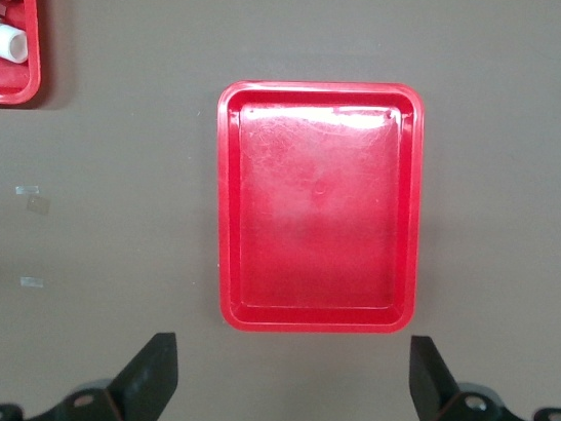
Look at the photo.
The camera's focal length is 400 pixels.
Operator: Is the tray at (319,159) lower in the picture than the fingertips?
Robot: No.
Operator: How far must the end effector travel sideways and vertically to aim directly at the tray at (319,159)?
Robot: Right: 0.9 centimeters; up: 7.0 centimeters.
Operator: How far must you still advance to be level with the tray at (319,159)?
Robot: 38.9 centimeters.
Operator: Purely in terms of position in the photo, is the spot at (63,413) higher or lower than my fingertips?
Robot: Lower.
